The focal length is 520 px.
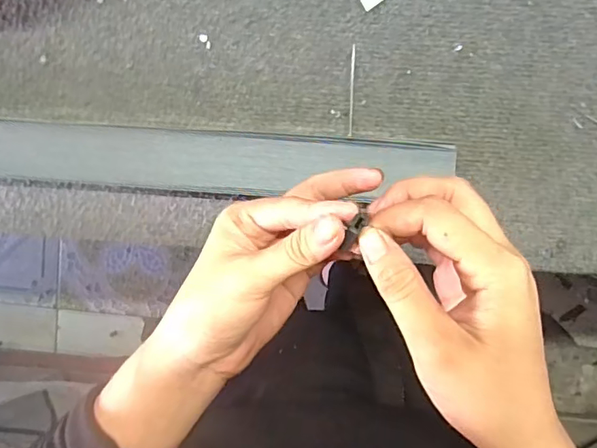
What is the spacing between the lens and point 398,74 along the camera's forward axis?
14.51 inches

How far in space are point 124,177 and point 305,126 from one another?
13.6 centimetres

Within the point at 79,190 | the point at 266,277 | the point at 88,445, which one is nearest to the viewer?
the point at 266,277

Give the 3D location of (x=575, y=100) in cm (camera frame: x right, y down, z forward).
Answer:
(20.0, -9.0, 35.8)

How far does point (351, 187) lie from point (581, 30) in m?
0.222

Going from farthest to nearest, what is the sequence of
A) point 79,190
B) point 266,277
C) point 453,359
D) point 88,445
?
1. point 79,190
2. point 88,445
3. point 266,277
4. point 453,359

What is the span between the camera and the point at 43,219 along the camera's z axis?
0.407m

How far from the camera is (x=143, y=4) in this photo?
37.8 cm

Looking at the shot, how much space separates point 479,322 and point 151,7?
318 millimetres

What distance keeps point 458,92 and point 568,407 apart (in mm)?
1298

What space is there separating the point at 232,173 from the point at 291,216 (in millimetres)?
119

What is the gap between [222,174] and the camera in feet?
1.207

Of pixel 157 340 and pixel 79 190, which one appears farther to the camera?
pixel 79 190

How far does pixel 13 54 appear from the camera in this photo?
15.46 inches

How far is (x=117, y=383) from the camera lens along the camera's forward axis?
284 millimetres

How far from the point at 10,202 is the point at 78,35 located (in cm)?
13.9

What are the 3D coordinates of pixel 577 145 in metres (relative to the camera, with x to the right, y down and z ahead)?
(0.204, -0.057, 0.364)

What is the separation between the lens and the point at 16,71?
0.394m

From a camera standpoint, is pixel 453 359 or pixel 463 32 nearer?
pixel 453 359

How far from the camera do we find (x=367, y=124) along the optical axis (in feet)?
1.235

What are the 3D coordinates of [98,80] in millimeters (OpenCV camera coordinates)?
(-150, -109, 391)

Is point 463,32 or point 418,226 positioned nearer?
point 418,226

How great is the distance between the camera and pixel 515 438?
0.217 meters
